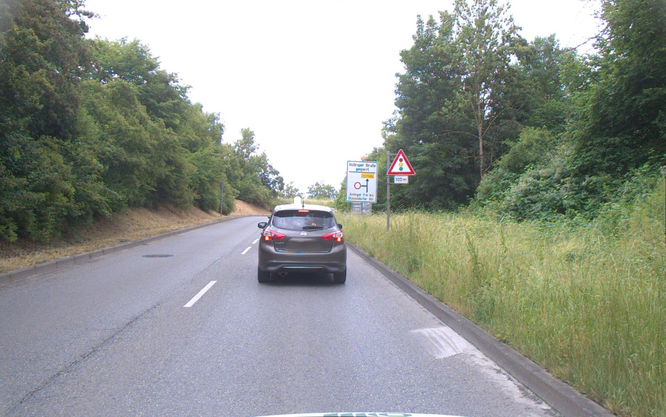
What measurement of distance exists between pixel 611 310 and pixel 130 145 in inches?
755

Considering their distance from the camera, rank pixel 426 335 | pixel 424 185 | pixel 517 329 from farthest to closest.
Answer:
pixel 424 185, pixel 426 335, pixel 517 329

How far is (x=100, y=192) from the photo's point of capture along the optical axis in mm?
18570

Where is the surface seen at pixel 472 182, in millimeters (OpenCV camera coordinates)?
(9235, -1482, 38436)

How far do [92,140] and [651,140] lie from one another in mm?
19007

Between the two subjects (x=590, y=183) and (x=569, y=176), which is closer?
(x=590, y=183)

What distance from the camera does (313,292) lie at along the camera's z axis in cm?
1008

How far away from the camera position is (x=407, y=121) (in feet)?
131

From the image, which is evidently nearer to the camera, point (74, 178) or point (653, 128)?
point (74, 178)

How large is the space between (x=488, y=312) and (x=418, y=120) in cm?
3194

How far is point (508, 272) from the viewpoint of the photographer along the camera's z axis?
7.18 metres

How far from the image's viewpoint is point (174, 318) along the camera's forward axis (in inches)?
298

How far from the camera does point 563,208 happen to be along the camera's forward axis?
20.0 m

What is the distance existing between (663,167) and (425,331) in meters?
14.1

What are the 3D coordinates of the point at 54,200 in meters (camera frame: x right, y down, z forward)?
(-7.79, -0.12, 15.39)

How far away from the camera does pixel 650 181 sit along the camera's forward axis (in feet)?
50.9

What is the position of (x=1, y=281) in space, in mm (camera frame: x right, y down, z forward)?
(-5995, 1295, 9969)

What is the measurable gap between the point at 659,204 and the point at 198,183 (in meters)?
33.8

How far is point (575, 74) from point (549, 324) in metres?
17.5

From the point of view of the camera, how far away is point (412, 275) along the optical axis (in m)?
10.8

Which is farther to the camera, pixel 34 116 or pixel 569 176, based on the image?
pixel 569 176

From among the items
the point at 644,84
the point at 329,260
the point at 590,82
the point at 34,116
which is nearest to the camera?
the point at 329,260

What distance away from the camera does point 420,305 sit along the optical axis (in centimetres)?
882
